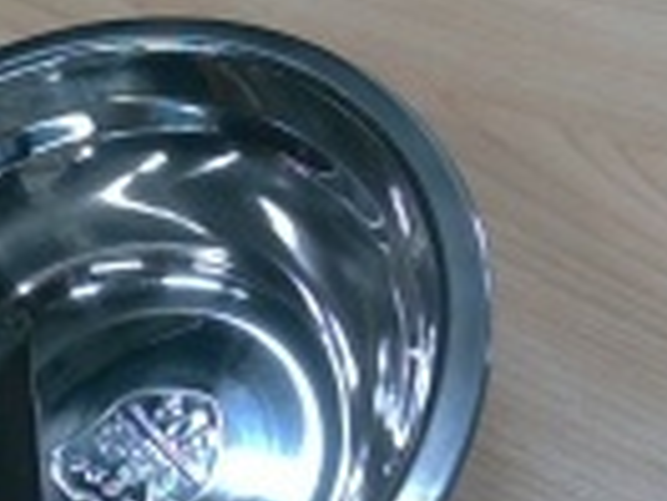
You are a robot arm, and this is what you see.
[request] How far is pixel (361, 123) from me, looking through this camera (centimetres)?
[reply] 18
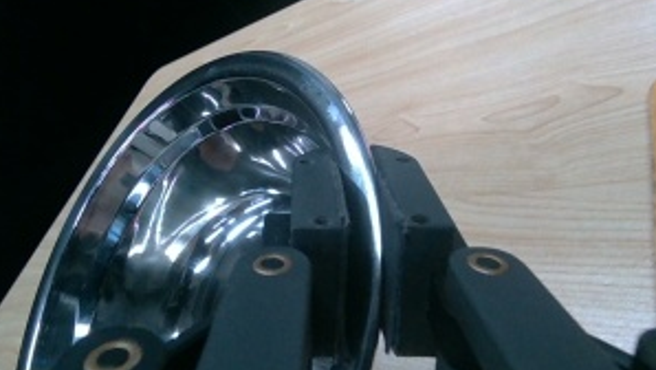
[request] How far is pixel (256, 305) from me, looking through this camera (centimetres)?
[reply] 6
